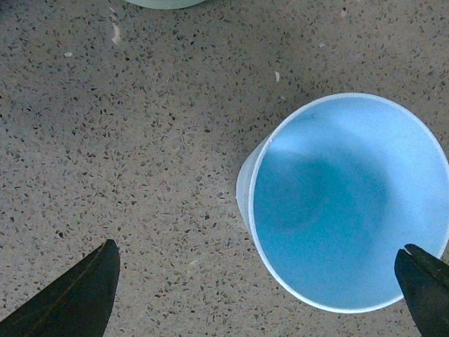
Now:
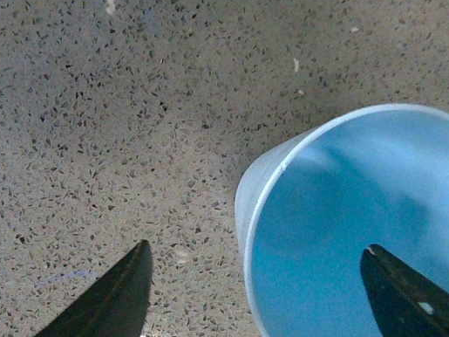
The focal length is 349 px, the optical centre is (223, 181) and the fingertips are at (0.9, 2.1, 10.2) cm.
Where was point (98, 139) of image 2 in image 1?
[120, 146]
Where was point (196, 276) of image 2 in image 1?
[208, 256]
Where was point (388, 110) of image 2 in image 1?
[339, 101]
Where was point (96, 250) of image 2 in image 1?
[123, 239]
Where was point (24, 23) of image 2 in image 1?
[57, 57]
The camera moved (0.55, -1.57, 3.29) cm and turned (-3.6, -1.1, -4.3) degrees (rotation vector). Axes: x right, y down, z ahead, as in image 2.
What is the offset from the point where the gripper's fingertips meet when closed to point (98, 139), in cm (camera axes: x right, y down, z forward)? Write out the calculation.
In image 1: (120, 146)
Lens distortion: small
Corrected for the turn = (120, 146) rotated by (3.6, 1.1, 4.3) degrees = (130, 117)
Shift in x = 130 - 98 = 32 px
Pixels from centre = 130 - 223 = -93 px
Depth = (focal length * move right - pixels from centre * move ahead) / shift = (349 * 0.55 - (-93) * 3.29) / 32 = (191.95 - (-305.97)) / 32 = 497.92 / 32 = 15.6 cm
Right of the camera = (x - centre x) * depth / focal length = (98 - 223) * 15.6 / 349 = -5.6 cm
Down from the camera = (y - centre y) * depth / focal length = (139 - 181) * 15.6 / 349 = -1.9 cm
Offset = (right, down, depth) - fingertips = (-5.6, -1.9, 15.6) - (0.9, 2.1, 10.2) = (-6.5, -4.0, 5.4) cm
Between the fingers? no
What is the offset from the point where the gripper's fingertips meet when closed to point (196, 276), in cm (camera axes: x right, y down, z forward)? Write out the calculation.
In image 1: (208, 256)
Lens distortion: small
Corrected for the turn = (208, 256) rotated by (3.6, 1.1, 4.3) degrees = (210, 232)
Shift in y = 232 - 276 = -44 px
Pixels from centre = 232 - 181 = 51 px
Depth = (focal length * move down - pixels from centre * move ahead) / shift = (349 * (-1.57) - 51 * 3.29) / (-44) = (-547.93 - 167.79) / (-44) = -715.72 / (-44) = 16.3 cm
Right of the camera = (x - centre x) * depth / focal length = (196 - 223) * 16.3 / 349 = -1.3 cm
Down from the camera = (y - centre y) * depth / focal length = (276 - 181) * 16.3 / 349 = 4.4 cm
Offset = (right, down, depth) - fingertips = (-1.3, 4.4, 16.3) - (0.9, 2.1, 10.2) = (-2.2, 2.3, 6.1) cm
Between the fingers? no
